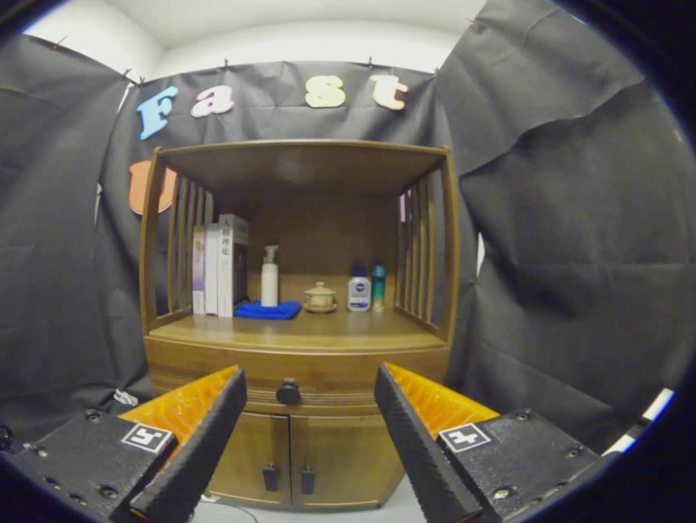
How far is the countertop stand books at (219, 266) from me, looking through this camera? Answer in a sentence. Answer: That's 584 millimetres.
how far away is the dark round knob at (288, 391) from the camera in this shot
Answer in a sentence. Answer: It's 382 millimetres away.
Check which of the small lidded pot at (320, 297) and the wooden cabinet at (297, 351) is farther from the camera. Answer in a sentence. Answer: The small lidded pot lies farther out.
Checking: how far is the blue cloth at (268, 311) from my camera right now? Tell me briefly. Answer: About 607 millimetres from the camera.
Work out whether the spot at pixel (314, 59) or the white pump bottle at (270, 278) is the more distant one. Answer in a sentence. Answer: The spot at pixel (314, 59) sits farther back.
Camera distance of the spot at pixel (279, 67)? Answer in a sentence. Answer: Its depth is about 1076 millimetres.
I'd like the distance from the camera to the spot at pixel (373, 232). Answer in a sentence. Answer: Its depth is about 772 millimetres.
